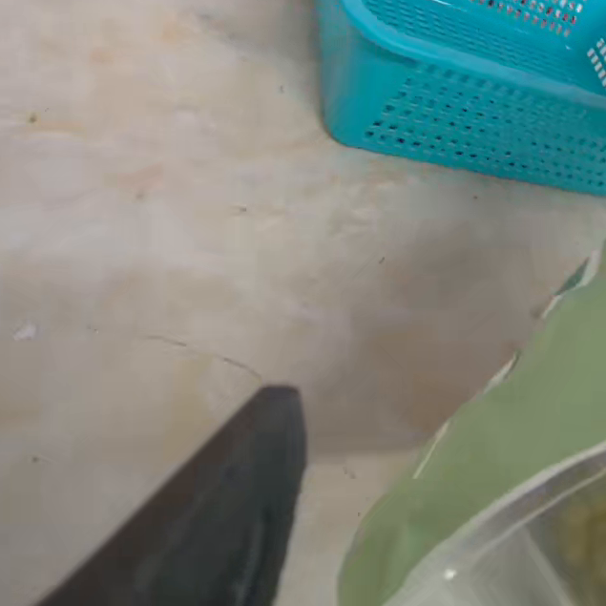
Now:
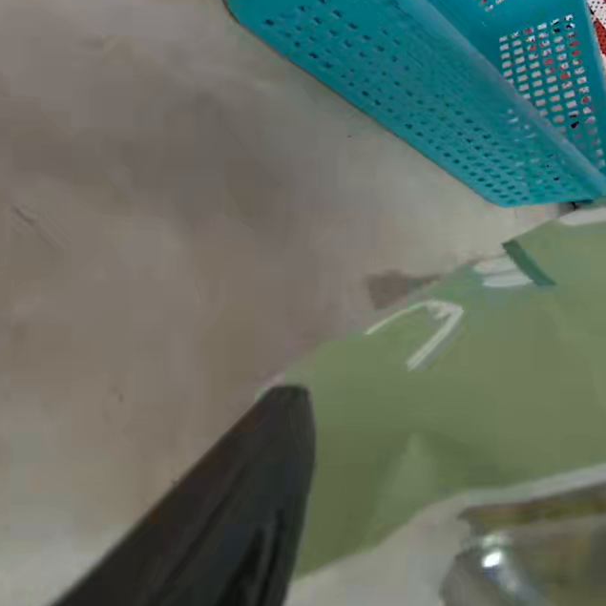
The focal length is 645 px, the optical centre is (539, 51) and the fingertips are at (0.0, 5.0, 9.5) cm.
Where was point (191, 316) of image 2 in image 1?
[385, 394]
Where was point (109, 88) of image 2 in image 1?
[263, 240]
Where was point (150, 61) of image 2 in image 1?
[289, 206]
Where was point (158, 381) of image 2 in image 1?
[376, 454]
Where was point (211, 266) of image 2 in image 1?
[388, 350]
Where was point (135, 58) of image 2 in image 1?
[276, 208]
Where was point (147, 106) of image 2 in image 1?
[297, 242]
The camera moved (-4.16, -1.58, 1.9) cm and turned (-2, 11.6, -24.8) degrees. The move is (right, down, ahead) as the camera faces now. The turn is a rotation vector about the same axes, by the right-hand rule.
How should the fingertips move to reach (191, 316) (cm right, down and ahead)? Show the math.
Match in image 1: (385, 394)
Lens distortion: small, but non-square pixels can throw off triangulation
Estimated depth ~ 25.9 cm
Right of the camera ~ -14.0 cm
Down from the camera ~ 10.0 cm
From the fingertips = (right, down, depth) - fingertips = (-14.0, 10.0, 25.9) - (0.0, 5.0, 9.5) = (-14.0, 5.0, 16.4) cm
Would closing now pinch that exact spot? no
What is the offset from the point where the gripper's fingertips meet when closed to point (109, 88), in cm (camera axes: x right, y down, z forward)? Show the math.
Match in image 1: (263, 240)
Lens distortion: small, but non-square pixels can throw off triangulation
Estimated depth ~ 26.7 cm
Right of the camera ~ -17.9 cm
Down from the camera ~ 1.4 cm
From the fingertips = (right, down, depth) - fingertips = (-17.9, 1.4, 26.7) - (0.0, 5.0, 9.5) = (-17.9, -3.6, 17.2) cm
Would closing now pinch that exact spot? no
